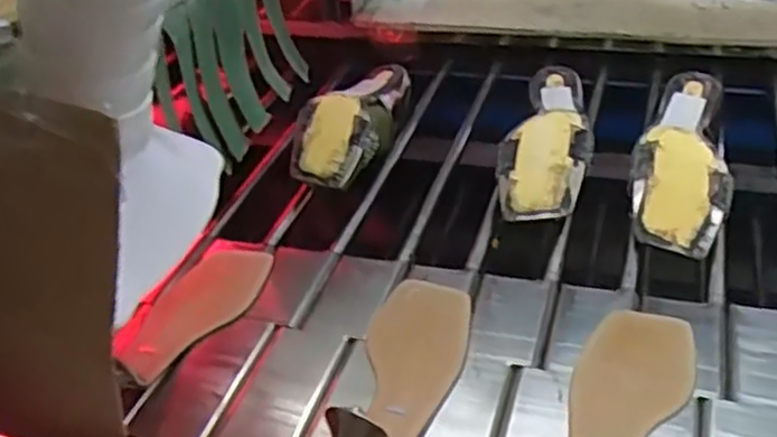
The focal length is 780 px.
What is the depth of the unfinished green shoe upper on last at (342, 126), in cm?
81.4
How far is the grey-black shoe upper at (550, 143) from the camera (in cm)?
76.2
